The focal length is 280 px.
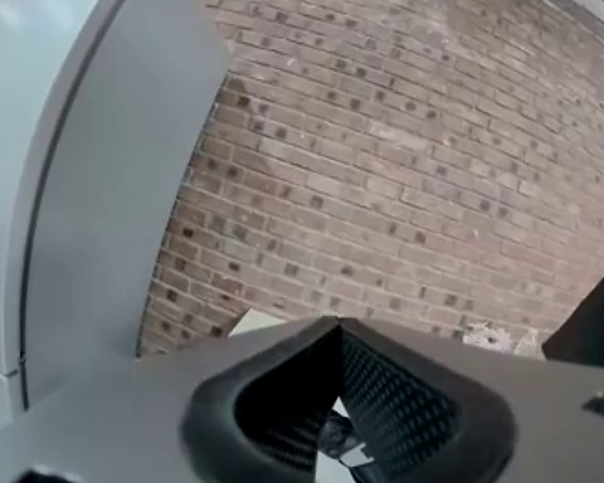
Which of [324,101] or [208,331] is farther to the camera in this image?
[208,331]

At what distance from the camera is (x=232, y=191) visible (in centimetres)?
89.1

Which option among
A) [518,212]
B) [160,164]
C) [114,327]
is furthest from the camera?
[518,212]

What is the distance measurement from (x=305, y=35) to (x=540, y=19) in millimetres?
1084

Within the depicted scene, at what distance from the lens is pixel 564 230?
824 mm

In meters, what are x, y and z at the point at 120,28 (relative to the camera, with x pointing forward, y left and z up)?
(0.337, 0.316, 0.332)

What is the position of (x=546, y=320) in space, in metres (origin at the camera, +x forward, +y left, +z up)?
(0.876, -0.956, -0.366)

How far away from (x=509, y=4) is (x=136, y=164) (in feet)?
4.943

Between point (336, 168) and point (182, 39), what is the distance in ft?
1.859

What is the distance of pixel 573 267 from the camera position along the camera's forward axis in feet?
2.754

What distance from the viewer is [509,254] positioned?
853mm

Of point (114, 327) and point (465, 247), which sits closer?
point (114, 327)

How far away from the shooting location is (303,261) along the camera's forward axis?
90.4 cm

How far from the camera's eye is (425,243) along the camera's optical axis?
86.8 cm

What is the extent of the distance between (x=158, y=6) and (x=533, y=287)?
1403 mm

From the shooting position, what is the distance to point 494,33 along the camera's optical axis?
73.7 centimetres

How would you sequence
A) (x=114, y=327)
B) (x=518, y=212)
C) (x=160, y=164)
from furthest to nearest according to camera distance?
1. (x=518, y=212)
2. (x=114, y=327)
3. (x=160, y=164)

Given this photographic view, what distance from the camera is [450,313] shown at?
896mm

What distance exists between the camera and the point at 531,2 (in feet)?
2.269

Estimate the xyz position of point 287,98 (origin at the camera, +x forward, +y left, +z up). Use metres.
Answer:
(0.835, 0.057, 0.469)

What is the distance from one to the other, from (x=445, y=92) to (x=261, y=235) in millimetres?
806

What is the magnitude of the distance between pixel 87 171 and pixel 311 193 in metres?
0.607
